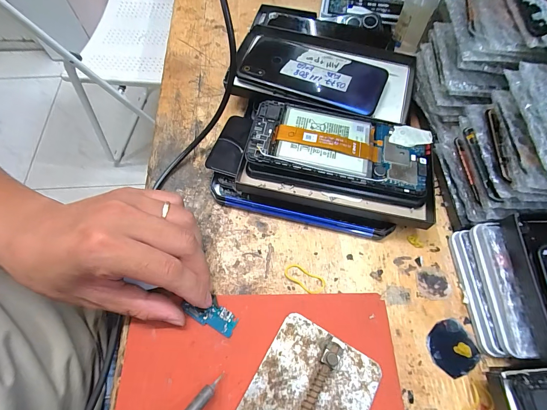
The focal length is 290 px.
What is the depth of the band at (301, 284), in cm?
25.3
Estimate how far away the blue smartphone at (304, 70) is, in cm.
31.9
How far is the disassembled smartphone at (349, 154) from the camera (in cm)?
26.4
